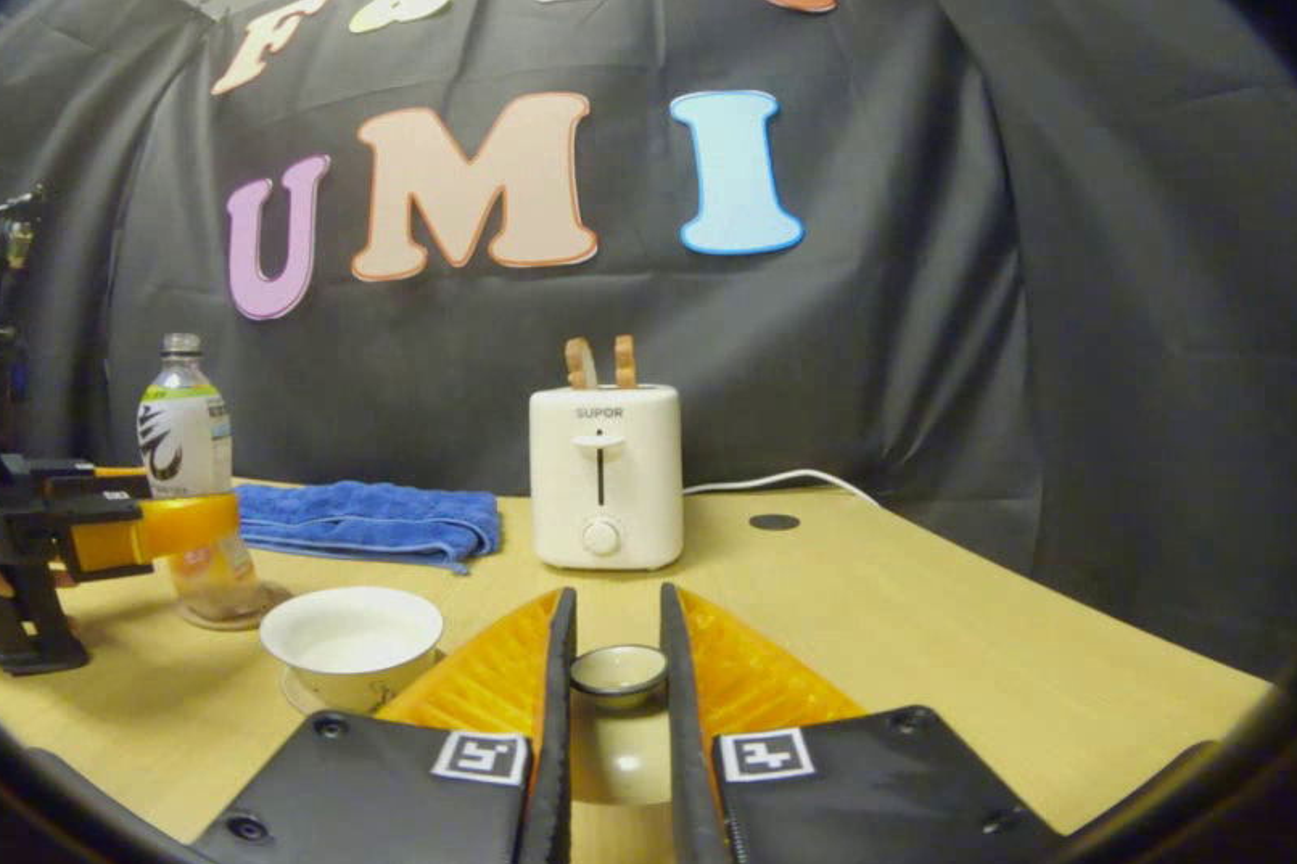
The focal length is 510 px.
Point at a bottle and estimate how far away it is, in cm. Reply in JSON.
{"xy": [182, 438], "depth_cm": 23.5}
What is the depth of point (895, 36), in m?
0.663
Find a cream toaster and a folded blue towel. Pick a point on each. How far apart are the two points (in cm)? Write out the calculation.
Cream toaster: at (605, 469), depth ≈ 42.5 cm
Folded blue towel: at (367, 520), depth ≈ 46.9 cm
Offset across the image ≈ 26.3 cm
Depth offset = 46.9 - 42.5 = 4.4 cm
Straight-line distance = sqrt(offset across the image^2 + depth offset^2) = sqrt(26.3^2 + 4.4^2) = 26.7 cm
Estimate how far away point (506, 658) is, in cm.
9.9
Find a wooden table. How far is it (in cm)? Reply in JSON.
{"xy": [961, 629], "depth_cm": 25.6}
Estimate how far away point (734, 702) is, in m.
0.080
